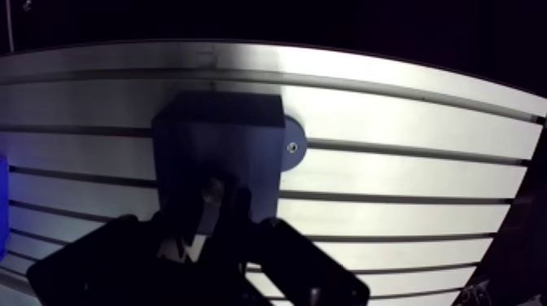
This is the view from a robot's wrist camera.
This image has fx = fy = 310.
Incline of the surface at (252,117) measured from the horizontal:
89°
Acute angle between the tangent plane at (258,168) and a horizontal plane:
6°
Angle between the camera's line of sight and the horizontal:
63°
